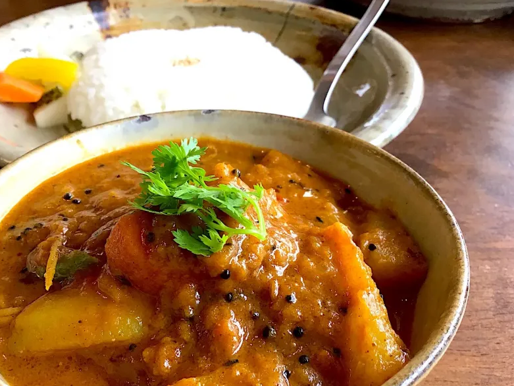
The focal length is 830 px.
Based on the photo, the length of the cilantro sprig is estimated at 4.5 centimetres.
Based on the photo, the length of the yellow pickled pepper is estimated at 3.3 centimetres.
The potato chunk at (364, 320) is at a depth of 22.5 centimetres.
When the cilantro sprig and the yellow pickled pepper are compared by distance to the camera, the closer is the cilantro sprig.
